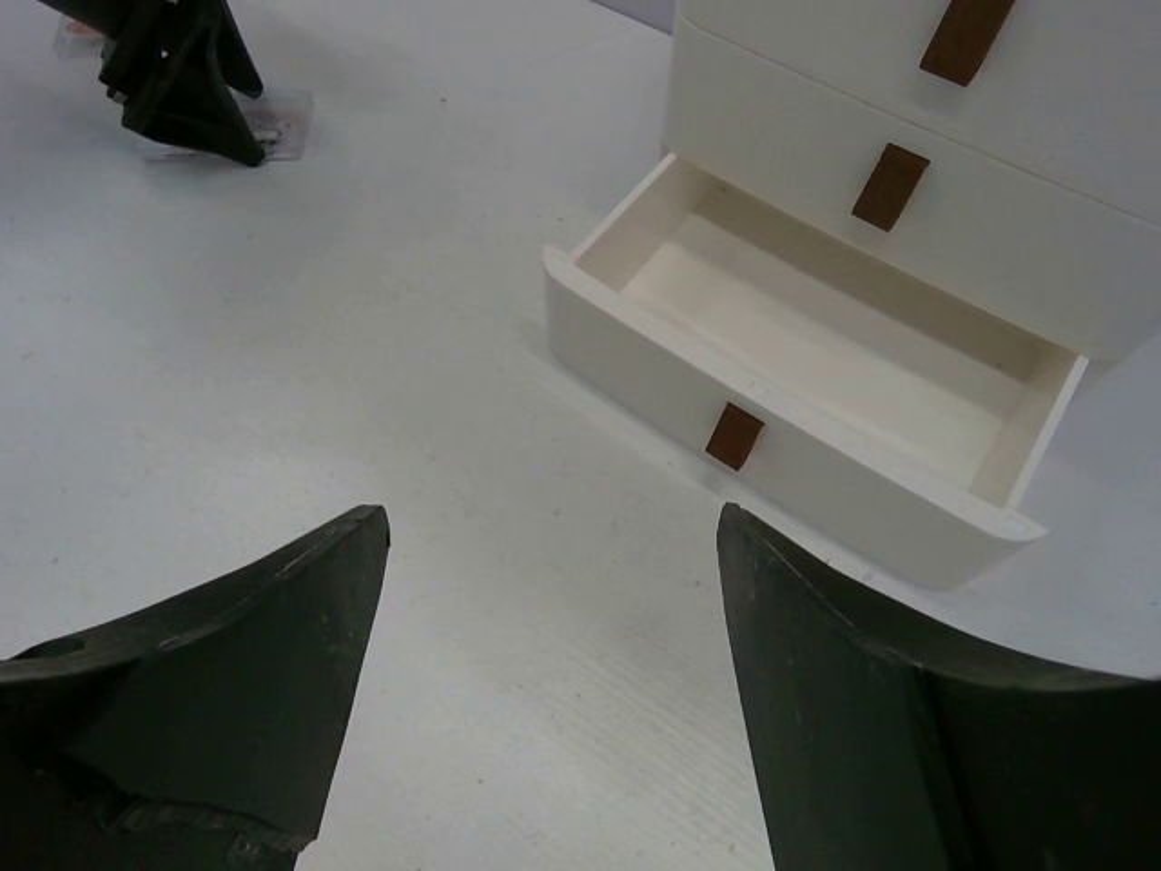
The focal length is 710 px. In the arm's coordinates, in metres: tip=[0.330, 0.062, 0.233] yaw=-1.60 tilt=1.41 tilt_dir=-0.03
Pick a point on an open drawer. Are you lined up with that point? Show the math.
Open drawer: pixel (817, 347)
Where the gripper would land if lowered vertically: (563, 710)
Offset right in the image ~ 0.148 m
Offset up in the image ~ 0.205 m
Image right, in the arm's axes = (cos(yaw), sin(yaw)) = (cos(-1.60), sin(-1.60)) = (-0.029, -1.000)
Image up, in the arm's axes = (-sin(yaw), cos(yaw)) = (1.000, -0.029)
Move = offset right * image right + offset up * image up = 0.148 * (-0.029, -1.000) + 0.205 * (1.000, -0.029) = (0.201, -0.154) m
Target = tip + move = (0.330, 0.062) + (0.201, -0.154) = (0.531, -0.092) m
Distance to move = sqrt(0.201**2 + (-0.154)**2) = 0.253 m
Lined up (within 0.02 m)? 0.253 >= 0.02, so no
